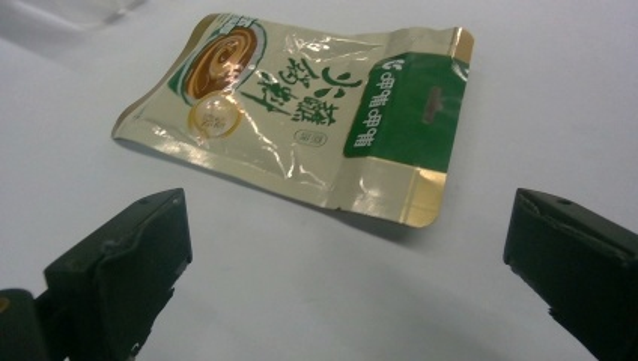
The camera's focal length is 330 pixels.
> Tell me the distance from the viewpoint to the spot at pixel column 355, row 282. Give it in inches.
5
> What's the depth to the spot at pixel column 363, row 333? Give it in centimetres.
12
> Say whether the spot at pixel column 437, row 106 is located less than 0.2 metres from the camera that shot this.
Yes.
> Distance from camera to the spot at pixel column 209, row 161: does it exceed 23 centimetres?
No.
